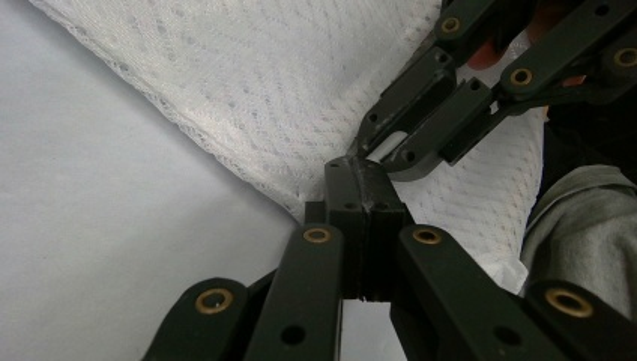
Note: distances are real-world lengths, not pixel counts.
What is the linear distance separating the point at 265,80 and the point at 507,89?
7.5cm

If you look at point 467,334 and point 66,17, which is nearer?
point 467,334

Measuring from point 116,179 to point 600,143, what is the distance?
0.391 meters

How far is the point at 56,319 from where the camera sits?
0.073 meters

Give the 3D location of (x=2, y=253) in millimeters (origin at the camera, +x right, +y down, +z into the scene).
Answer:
(-70, 16, 72)

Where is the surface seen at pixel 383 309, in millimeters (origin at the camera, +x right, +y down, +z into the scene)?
(23, 45, 113)

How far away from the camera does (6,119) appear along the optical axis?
7.8 centimetres

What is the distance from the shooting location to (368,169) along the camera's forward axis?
3.71 inches

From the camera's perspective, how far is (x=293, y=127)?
11.5cm

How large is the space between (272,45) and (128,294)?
3.57 inches

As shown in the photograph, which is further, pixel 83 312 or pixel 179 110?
pixel 179 110

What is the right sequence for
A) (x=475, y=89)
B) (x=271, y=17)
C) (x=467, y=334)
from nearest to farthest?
1. (x=467, y=334)
2. (x=475, y=89)
3. (x=271, y=17)

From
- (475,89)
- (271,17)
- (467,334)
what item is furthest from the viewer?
(271,17)

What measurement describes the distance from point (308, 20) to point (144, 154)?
0.080 metres

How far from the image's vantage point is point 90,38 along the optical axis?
8.9 centimetres

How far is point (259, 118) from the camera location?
0.109 meters

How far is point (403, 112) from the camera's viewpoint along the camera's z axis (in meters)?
0.108

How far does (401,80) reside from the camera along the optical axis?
110 mm

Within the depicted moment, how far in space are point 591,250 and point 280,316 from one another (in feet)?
0.822

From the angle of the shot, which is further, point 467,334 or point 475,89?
point 475,89

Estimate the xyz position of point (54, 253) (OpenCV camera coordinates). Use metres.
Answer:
(-0.062, 0.017, 0.076)

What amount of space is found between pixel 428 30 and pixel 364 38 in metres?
0.041

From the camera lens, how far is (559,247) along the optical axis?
0.230m
